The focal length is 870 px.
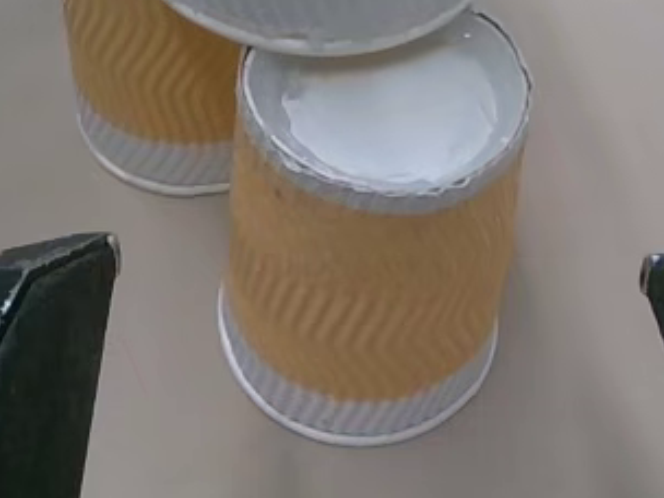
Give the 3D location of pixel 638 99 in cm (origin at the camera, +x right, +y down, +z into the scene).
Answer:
(9.7, -4.8, 27.3)

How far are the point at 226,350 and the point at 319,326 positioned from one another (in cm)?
4.6

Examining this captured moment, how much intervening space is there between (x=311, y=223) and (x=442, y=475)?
0.268 ft

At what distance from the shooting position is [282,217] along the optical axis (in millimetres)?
156

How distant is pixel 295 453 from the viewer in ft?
0.67

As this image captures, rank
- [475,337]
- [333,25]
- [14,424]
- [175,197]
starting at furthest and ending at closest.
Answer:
[175,197] > [475,337] > [333,25] > [14,424]

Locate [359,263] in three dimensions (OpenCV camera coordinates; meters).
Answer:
(0.005, 0.002, 0.156)

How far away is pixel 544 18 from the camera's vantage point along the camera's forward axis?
294 millimetres

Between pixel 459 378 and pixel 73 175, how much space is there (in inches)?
4.94

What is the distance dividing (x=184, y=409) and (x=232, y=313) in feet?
0.10

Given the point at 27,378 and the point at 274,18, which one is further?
the point at 274,18

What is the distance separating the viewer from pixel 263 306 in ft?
0.58

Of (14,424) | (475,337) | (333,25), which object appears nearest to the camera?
(14,424)

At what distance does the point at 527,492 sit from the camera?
201 millimetres

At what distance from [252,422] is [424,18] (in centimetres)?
10.6

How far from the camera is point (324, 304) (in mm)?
166

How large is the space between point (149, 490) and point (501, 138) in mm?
115

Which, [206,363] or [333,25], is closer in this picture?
[333,25]

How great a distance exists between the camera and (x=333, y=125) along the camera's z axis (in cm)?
14.8

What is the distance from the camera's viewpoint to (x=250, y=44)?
6.07 inches

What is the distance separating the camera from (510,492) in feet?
0.66

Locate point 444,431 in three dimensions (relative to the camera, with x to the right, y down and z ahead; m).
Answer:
(0.027, 0.044, 0.209)
